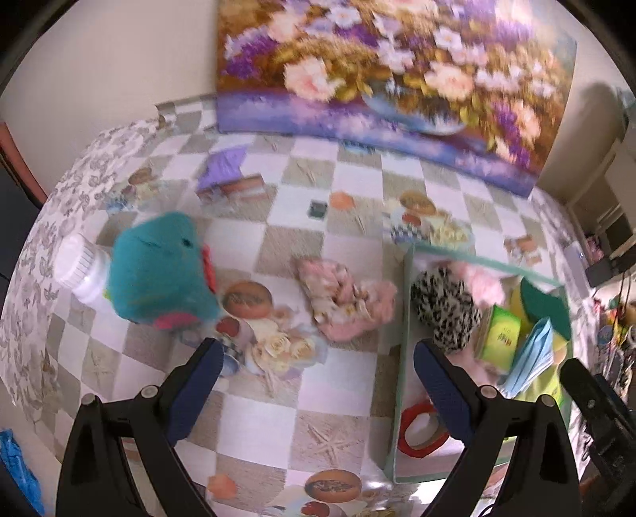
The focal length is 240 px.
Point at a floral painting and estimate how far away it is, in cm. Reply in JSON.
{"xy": [378, 80], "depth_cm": 25.7}
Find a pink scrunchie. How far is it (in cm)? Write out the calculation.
Pixel: (346, 298)
Edges: (304, 290), (388, 321)
Size in the image = sqrt((388 - 304)^2 + (321 - 290)^2) = 90 px
Physical size ≈ 7.9 cm
Depth = focal length * physical size / size in the image = 240 * 7.9 / 90 = 21.1 cm
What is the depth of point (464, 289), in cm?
20.1
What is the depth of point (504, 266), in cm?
23.5
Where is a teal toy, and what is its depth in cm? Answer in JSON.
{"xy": [158, 266], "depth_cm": 14.7}
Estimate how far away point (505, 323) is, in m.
0.19
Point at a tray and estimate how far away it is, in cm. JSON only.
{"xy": [405, 358], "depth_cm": 18.6}
